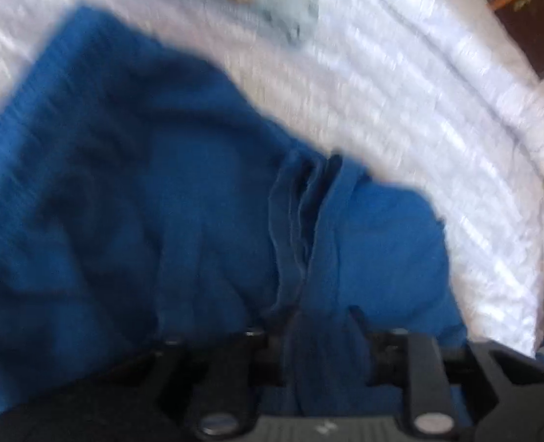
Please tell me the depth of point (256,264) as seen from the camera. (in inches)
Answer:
Close to 5.9 in.
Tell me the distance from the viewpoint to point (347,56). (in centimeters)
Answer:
The camera is 35.6 cm from point (347,56).
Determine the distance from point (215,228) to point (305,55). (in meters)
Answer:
It comes to 0.218 m.
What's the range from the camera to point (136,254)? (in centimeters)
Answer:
Point (136,254) sits about 12.7 cm away.
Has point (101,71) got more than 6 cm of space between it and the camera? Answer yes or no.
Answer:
yes
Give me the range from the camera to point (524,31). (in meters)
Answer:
Close to 1.669 m.
